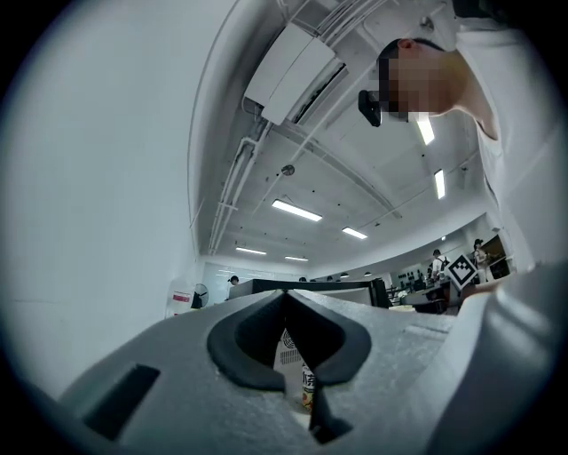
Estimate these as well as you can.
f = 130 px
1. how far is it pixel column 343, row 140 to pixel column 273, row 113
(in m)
1.51 m.
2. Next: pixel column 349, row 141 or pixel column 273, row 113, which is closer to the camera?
Pixel column 273, row 113.
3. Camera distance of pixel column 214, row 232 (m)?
3.45 m.
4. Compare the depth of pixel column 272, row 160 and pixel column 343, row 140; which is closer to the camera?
Pixel column 343, row 140.
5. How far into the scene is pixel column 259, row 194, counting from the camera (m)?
3.55 m.
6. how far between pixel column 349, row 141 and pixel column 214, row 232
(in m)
3.81 m.
